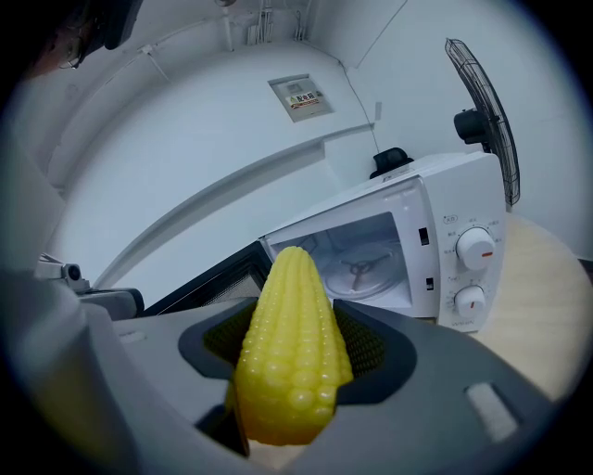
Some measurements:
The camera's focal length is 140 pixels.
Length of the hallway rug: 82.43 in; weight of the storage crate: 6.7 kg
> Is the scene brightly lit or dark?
Brightly lit
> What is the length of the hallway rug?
82.43 in
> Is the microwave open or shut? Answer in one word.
Open
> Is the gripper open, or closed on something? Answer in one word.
Closed
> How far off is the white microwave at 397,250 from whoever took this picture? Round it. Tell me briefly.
About 34 centimeters from the camera.
